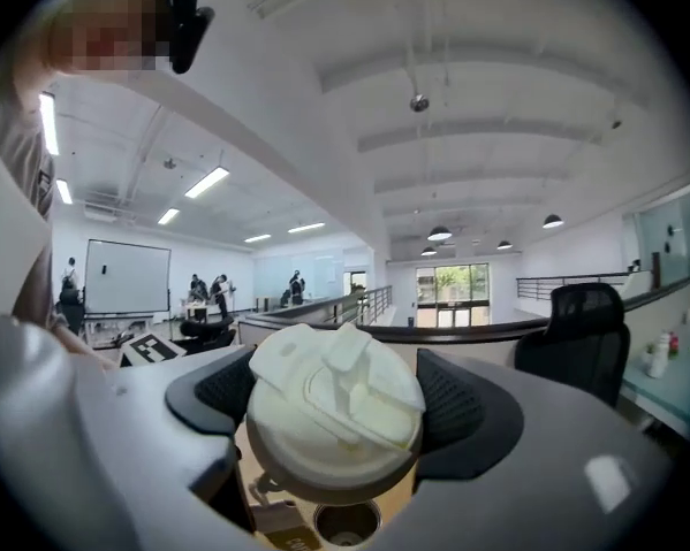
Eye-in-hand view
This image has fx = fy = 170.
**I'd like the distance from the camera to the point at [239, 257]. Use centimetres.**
Its depth is about 605 centimeters.

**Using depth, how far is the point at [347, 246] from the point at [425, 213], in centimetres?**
Estimated: 290 centimeters.

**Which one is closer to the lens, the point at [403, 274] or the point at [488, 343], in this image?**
The nearer one is the point at [488, 343].

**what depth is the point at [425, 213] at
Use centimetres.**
Roughly 534 centimeters from the viewpoint.

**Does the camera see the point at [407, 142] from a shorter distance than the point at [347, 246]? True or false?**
True.

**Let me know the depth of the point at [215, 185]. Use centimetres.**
About 332 centimeters.

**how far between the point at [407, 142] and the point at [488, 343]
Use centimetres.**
approx 352 centimeters

